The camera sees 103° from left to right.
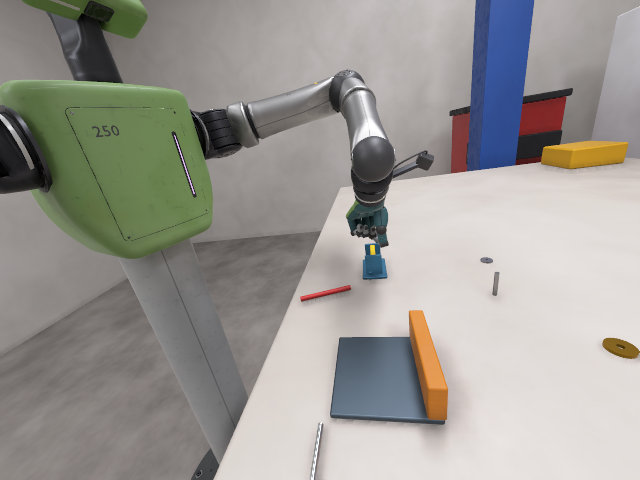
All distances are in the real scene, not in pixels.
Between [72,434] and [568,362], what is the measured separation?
2.04 metres

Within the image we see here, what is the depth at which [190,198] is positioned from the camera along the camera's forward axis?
0.55m

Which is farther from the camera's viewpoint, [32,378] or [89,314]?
[89,314]

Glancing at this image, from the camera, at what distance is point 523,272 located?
0.56 metres

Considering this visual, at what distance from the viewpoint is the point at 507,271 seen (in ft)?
1.89

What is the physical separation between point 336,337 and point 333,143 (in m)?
3.00

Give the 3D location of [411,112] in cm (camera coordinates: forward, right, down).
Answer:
(288.4, 102.9, -143.4)

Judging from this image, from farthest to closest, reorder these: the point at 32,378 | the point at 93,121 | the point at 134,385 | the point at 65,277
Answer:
the point at 65,277
the point at 32,378
the point at 134,385
the point at 93,121

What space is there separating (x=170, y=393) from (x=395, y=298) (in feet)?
5.05

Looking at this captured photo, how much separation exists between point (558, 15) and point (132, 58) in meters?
4.58

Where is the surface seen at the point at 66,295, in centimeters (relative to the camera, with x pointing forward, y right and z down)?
(249.1, -246.1, 53.9)

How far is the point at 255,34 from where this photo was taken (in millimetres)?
2835

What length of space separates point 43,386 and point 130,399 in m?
0.74

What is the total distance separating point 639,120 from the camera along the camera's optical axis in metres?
1.85

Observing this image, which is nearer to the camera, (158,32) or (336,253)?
(336,253)

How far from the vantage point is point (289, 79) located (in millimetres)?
2950

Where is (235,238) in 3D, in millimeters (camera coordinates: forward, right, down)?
(3878, -1277, -23)

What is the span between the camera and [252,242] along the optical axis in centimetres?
361.4

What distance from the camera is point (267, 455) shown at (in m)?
0.31

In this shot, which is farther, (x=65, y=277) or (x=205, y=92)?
(x=205, y=92)

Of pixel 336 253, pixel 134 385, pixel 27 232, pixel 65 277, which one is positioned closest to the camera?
pixel 336 253

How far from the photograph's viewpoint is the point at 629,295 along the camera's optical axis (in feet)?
1.48

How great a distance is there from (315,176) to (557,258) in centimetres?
293.5
